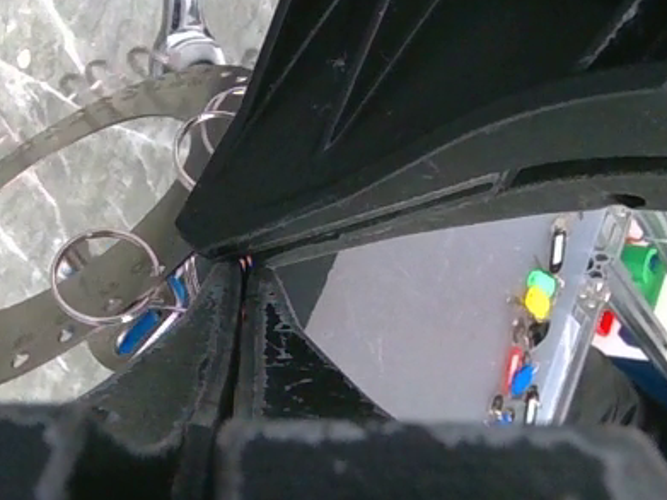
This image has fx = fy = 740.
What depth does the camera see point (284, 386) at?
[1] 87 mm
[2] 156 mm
[1] 87 mm

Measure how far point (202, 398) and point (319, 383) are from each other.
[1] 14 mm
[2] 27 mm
[1] 14 mm

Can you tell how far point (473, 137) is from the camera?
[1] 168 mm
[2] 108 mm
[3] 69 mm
[2] 108 mm

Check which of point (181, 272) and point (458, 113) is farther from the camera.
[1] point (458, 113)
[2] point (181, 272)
[2] point (181, 272)

